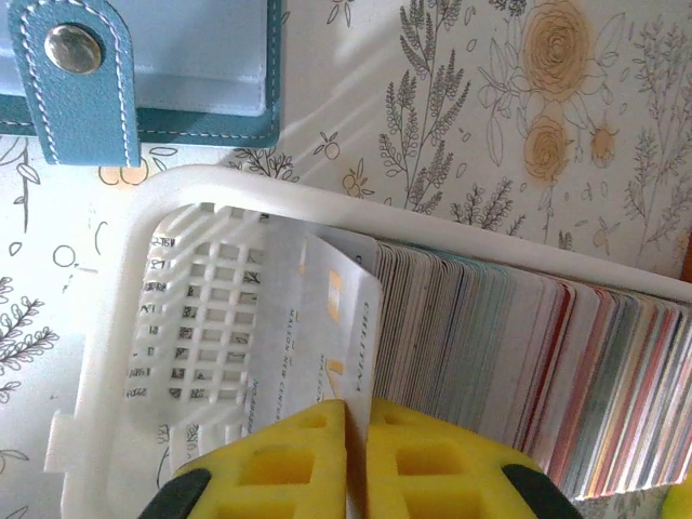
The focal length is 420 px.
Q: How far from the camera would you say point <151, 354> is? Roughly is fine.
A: 138 millimeters
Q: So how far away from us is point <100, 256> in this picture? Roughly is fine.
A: 126 millimeters
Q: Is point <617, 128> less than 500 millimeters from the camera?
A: yes
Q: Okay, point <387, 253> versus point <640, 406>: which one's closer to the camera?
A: point <387, 253>
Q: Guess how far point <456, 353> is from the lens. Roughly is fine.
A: 119 millimeters
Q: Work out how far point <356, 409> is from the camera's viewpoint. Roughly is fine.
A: 85 millimeters
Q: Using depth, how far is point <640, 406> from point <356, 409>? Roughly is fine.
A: 147 millimeters
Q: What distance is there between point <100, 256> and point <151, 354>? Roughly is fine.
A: 35 millimeters
